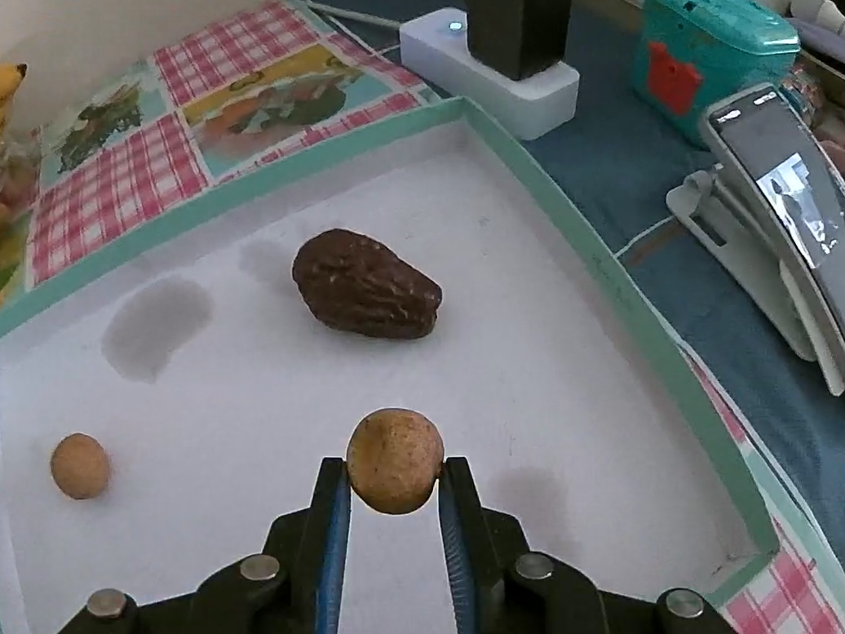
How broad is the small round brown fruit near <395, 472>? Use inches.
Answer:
0.9 in
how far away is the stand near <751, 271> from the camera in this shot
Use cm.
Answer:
18.7 cm
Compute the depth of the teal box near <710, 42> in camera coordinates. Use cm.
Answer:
17.6 cm
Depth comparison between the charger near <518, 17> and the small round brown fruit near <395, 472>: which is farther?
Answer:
The charger
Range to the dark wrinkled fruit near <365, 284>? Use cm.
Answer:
17.4 cm
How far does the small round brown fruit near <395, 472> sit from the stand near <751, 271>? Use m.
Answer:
0.195 m
